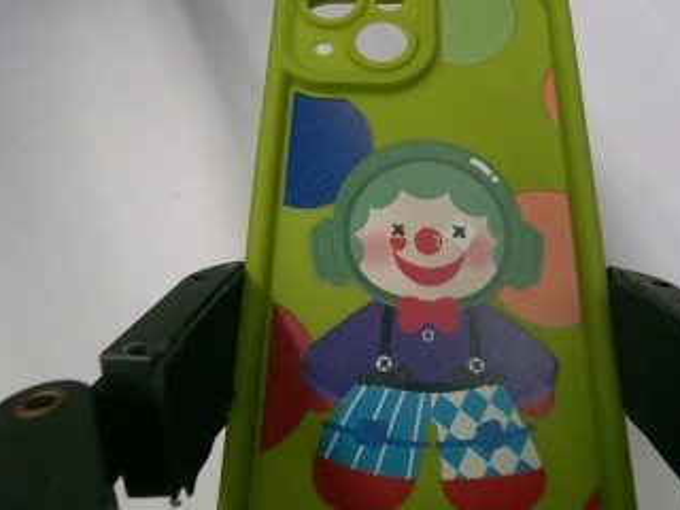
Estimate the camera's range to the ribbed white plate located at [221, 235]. Ribbed white plate not visible
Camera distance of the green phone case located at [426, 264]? Approx. 8 centimeters
